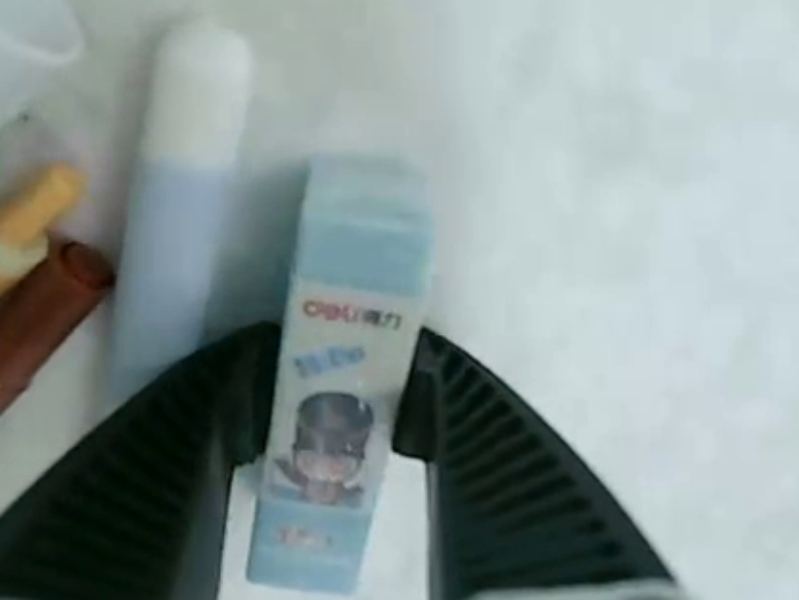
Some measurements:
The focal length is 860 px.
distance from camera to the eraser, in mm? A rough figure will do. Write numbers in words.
one hundred eight millimetres
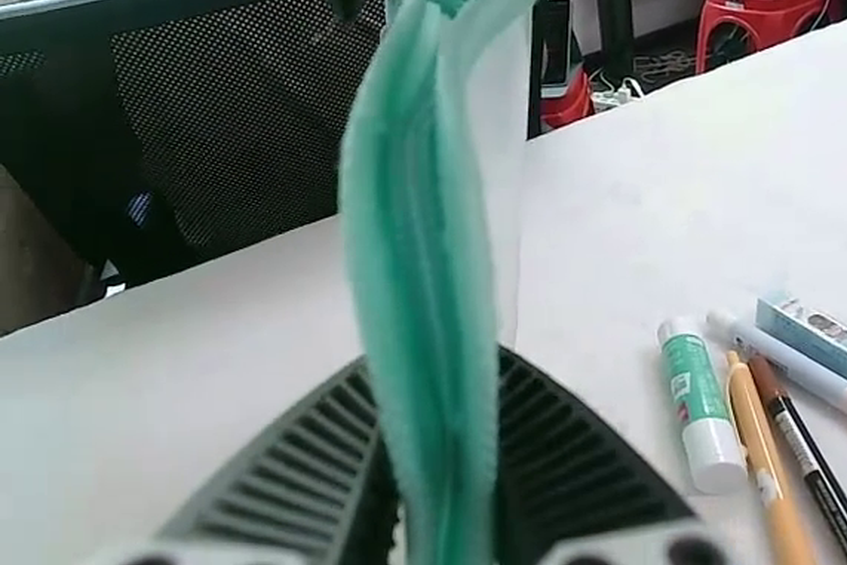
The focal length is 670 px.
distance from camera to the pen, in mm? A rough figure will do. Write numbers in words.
two hundred forty-six millimetres
